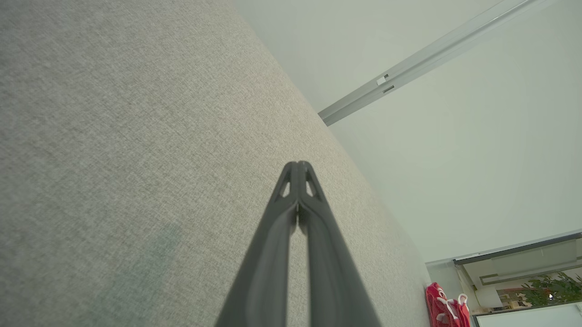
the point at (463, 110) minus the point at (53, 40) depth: 0.498 m
